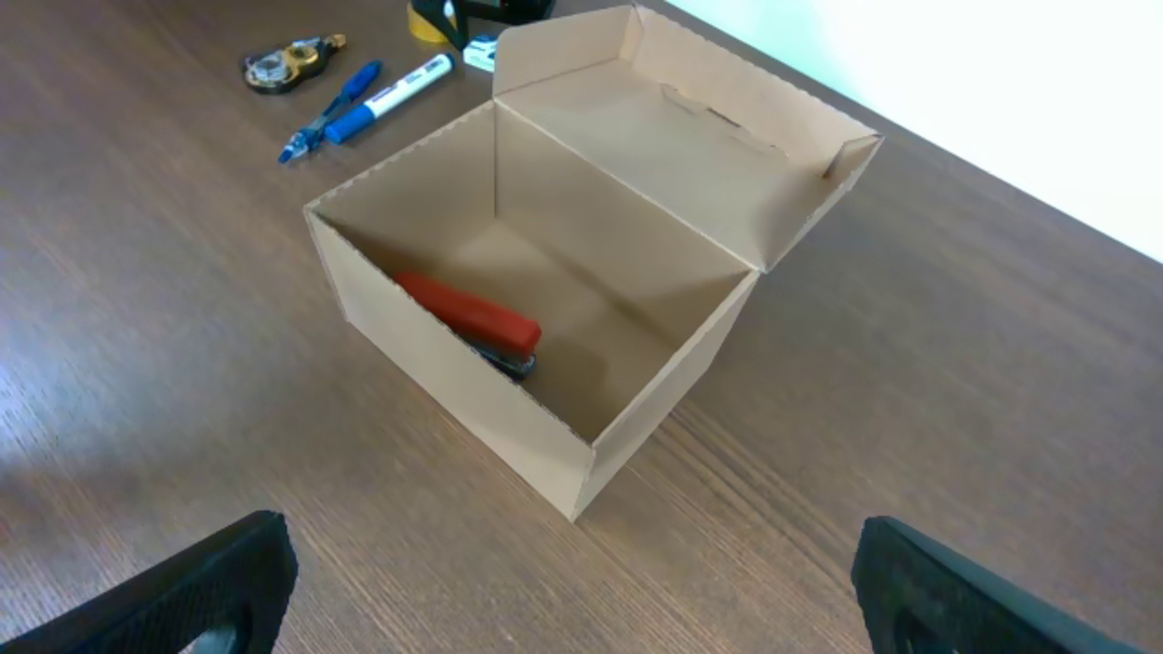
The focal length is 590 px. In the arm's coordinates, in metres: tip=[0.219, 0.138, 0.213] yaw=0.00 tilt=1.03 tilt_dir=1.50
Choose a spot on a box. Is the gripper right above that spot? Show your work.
Box: at (607, 198)
Where the gripper would land: below the image
Error right in the image ≈ 0.032 m
Error up in the image ≈ 0.233 m
Image right, in the arm's axes = (cos(yaw), sin(yaw)) = (cos(0.00), sin(0.00)) = (1.000, 0.000)
Image up, in the arm's axes = (-sin(yaw), cos(yaw)) = (0.000, 1.000)
Move = error right × image right + error up × image up = 0.032 × (1.000, 0.000) + 0.233 × (0.000, 1.000) = (0.032, 0.233) m
Goal = tip + move = (0.219, 0.138) + (0.032, 0.233) = (0.251, 0.371) m
Distance to move = √(0.032² + 0.233²) = 0.235 m
Lined up (within 0.02 m)? 0.235 ≥ 0.02, so no
